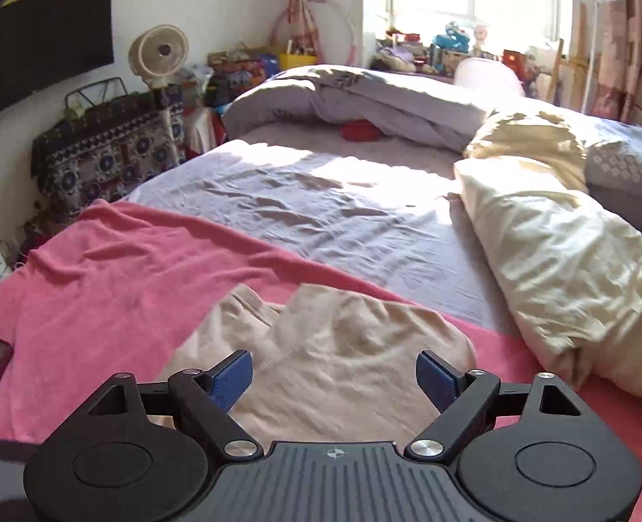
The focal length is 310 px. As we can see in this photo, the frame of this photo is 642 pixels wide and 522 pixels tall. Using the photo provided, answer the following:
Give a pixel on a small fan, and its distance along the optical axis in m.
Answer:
[159,56], 1.001 m

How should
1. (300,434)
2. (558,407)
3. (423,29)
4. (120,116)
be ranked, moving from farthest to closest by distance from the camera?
(423,29) → (120,116) → (300,434) → (558,407)

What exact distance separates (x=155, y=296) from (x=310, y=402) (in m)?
0.23

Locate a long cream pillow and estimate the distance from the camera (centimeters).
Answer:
(553,260), 29.0 centimeters

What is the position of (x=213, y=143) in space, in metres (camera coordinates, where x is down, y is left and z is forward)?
(-0.649, 0.591, 1.591)

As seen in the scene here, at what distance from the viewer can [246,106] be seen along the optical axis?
0.88 metres

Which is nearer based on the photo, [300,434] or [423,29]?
[300,434]

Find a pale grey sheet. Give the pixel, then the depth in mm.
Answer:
[328, 201], 507 mm

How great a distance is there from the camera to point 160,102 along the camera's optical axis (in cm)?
119.7

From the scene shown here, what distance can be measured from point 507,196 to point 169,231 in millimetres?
496

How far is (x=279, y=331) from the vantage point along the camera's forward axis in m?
0.26

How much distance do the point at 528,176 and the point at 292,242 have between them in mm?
411

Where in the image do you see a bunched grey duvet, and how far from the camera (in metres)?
(354, 103), 0.768 metres

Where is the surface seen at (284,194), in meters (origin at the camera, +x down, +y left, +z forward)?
(-0.111, 0.061, 0.521)

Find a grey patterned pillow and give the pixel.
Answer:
(629, 175)

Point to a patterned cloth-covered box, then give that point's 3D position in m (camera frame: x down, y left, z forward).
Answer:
[103,154], at (-0.480, 0.953, 1.096)

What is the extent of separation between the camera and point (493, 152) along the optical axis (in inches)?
21.67

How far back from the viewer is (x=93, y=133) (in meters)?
1.01

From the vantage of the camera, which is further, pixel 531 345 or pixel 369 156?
pixel 369 156

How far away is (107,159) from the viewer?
1120mm

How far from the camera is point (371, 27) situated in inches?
74.21

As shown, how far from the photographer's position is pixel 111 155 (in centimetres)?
113.1

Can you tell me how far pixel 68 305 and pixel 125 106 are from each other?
1216mm
